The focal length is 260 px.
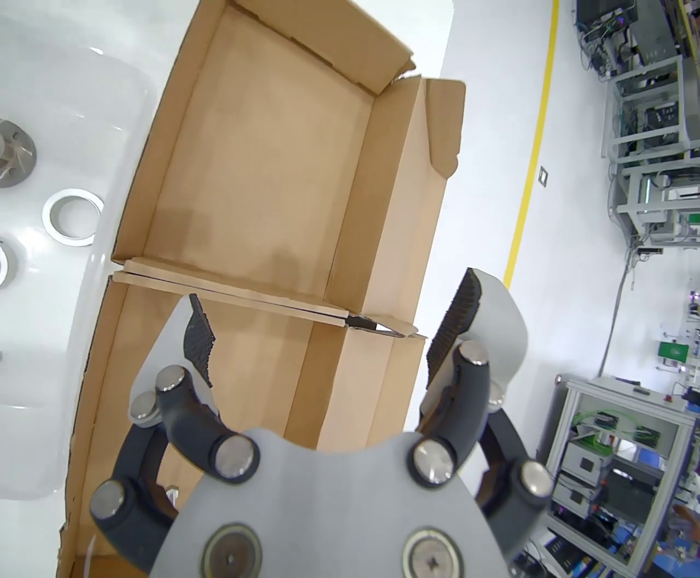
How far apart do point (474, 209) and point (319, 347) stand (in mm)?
1551

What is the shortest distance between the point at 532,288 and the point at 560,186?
0.893m

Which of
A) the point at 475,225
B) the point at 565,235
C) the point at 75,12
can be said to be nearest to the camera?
the point at 75,12

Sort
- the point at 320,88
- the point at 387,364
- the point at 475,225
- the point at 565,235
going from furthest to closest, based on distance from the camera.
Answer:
1. the point at 565,235
2. the point at 475,225
3. the point at 387,364
4. the point at 320,88

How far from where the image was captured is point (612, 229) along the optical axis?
8.548 ft

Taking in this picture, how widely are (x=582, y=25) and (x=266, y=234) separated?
367.1 centimetres

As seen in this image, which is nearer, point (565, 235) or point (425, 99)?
point (425, 99)

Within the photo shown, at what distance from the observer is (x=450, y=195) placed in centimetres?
143.3

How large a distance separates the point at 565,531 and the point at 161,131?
11.190 feet

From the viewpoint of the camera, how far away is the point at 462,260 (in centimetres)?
151.3

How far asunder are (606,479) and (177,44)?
3.517 meters

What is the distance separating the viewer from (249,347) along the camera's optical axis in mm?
305

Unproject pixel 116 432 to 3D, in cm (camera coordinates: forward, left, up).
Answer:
(24.8, 21.2, -14.9)

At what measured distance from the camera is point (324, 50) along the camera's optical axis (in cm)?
30.3

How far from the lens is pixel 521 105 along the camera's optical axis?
1.677m

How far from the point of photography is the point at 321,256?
0.337 metres

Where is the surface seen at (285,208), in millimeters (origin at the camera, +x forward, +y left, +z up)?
(311, 60, 83)

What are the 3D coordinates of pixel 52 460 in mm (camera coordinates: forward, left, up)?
(225, 263, -169)

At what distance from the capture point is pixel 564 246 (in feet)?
6.872

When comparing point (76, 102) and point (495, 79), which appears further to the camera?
point (495, 79)

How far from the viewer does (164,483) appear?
0.273 m

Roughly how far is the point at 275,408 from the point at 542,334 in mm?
2461
